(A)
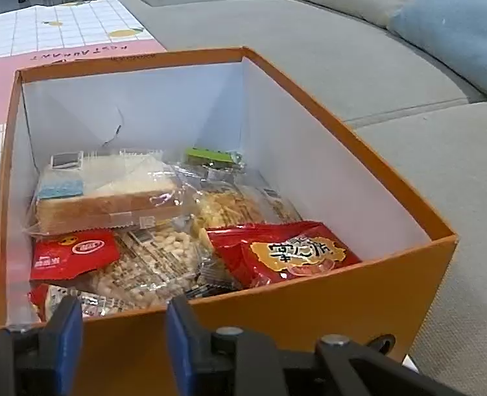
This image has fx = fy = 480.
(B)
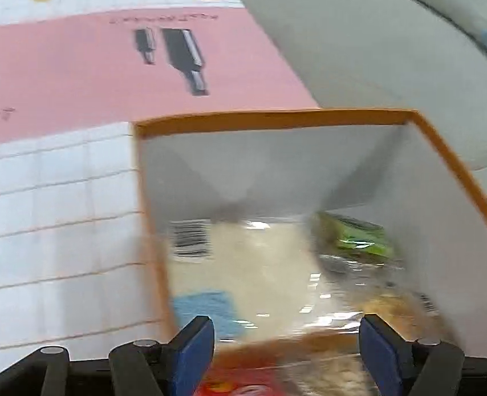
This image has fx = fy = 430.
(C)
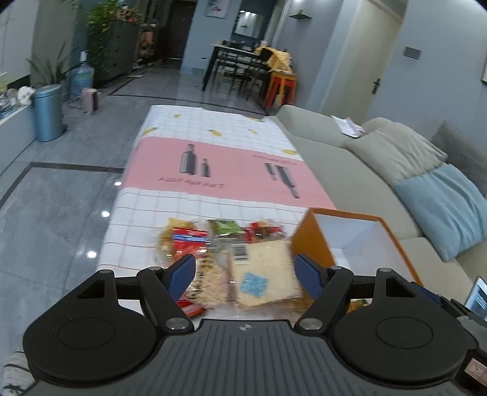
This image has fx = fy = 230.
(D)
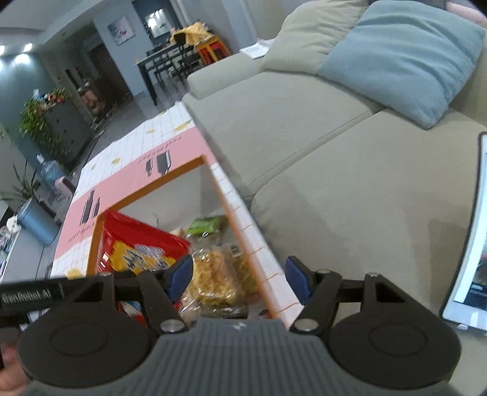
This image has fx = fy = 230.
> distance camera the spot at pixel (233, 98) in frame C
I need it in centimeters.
306.7
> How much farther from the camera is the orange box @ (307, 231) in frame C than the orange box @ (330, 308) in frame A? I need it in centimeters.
19.0
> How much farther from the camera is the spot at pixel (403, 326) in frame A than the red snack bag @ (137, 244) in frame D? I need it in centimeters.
6.5
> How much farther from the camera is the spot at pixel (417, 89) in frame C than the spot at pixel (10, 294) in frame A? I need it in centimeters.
90.7
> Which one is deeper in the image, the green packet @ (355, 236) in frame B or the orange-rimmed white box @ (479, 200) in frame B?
green packet
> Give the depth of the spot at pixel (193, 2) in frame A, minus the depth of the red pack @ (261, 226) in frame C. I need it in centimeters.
69.9
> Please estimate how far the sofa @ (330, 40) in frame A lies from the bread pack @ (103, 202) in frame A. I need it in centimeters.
62.8
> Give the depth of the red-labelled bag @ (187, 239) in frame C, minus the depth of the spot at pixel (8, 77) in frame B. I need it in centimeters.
-8.0
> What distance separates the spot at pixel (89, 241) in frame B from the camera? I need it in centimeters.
31.7
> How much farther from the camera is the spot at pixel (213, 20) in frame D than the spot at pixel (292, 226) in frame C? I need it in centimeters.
164.3
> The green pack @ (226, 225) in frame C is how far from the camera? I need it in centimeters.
43.7
